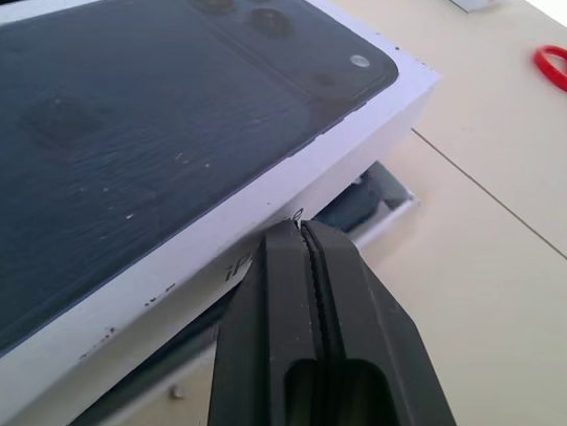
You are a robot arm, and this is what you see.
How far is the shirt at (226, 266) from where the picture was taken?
No shirt in view, so I can't say.
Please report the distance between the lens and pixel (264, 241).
8.4 cm.
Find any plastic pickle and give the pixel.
I don't see any plastic pickle in this image.
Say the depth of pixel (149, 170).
9.0 cm.
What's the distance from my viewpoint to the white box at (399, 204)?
19.8 cm.
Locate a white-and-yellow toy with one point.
I'd need a view that shows the white-and-yellow toy, and this one doesn't.
